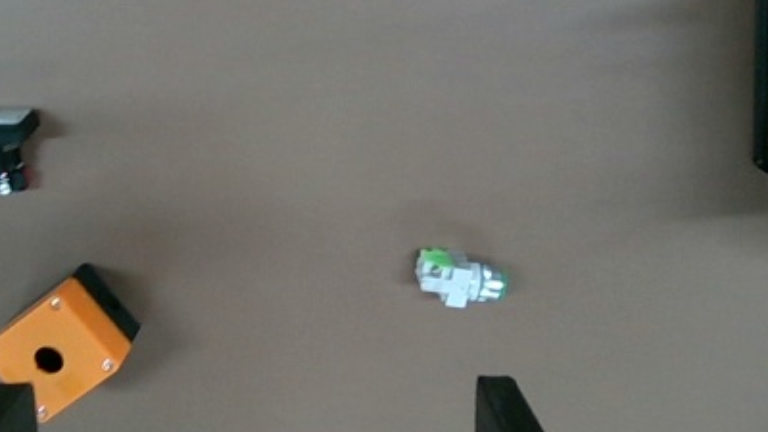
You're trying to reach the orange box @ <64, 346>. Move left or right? left
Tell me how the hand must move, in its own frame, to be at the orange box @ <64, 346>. left 16.3 centimetres, then down 13.3 centimetres, then forward 35.2 centimetres
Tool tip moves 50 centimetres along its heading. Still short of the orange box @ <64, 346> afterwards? nope
